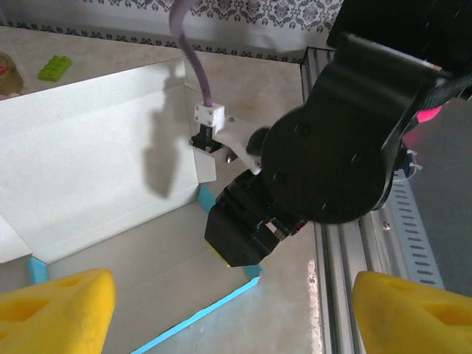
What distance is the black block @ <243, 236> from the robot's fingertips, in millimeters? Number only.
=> 134
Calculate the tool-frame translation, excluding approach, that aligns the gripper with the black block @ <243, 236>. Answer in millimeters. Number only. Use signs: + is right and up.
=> (8, -68)
